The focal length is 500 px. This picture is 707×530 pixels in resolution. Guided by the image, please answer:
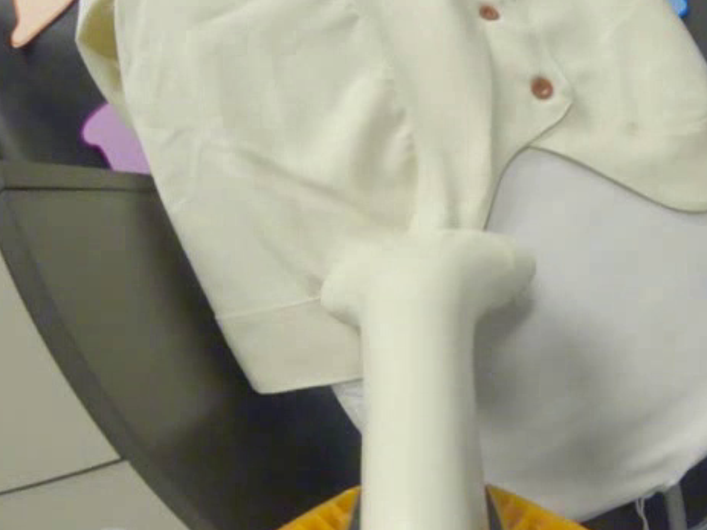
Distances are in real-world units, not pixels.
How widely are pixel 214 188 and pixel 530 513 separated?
0.282 meters

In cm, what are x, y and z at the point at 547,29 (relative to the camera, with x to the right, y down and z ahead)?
(12.7, -19.0, 29.3)

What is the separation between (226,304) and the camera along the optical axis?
1.071 ft

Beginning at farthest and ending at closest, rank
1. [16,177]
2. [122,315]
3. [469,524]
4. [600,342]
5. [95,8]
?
[95,8], [600,342], [122,315], [16,177], [469,524]

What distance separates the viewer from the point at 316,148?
314 millimetres

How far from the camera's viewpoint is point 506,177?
308mm

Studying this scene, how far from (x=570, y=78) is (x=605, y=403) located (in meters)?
0.253

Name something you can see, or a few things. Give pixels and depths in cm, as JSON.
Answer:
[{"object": "cream short-sleeved shirt", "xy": [359, 64], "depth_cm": 31.2}, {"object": "cream garment steamer", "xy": [419, 446], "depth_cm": 12.5}, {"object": "white padded form", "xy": [663, 324], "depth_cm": 28.1}]

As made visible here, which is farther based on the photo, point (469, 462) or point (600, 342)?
point (600, 342)

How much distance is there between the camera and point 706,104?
0.266 m

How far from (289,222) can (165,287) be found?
95 millimetres

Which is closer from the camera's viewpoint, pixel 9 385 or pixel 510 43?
pixel 9 385

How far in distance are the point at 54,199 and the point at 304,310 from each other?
0.172 meters

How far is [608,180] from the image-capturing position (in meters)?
0.291

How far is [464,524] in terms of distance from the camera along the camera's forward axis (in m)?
0.106

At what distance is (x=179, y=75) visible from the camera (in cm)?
32.2

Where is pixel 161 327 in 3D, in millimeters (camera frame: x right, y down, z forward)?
(-120, 43, 291)

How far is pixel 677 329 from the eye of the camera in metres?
0.280
